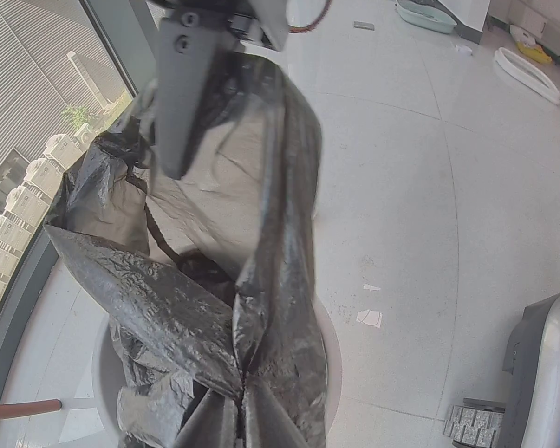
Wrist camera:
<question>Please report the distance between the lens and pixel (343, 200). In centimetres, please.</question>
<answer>The camera is 54.0 centimetres from pixel (343, 200).</answer>
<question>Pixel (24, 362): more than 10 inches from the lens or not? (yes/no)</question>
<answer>yes</answer>
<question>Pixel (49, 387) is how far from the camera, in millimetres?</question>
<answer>It's 310 millimetres away.</answer>
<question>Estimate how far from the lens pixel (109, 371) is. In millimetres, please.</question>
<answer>166 millimetres.</answer>
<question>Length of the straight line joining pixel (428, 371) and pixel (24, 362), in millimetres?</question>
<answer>Around 914 millimetres, point to point.</answer>
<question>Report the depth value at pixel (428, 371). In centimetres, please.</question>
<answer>Around 35.9 centimetres.</answer>
